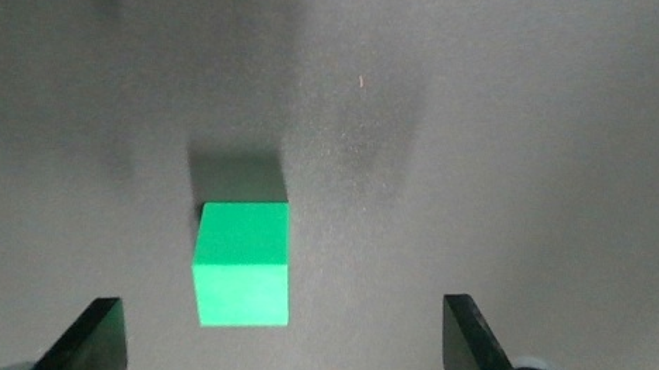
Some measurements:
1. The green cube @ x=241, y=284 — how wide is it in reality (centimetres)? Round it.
Just about 3 centimetres.
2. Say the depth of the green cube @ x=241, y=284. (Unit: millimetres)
Somewhere near 198 millimetres.
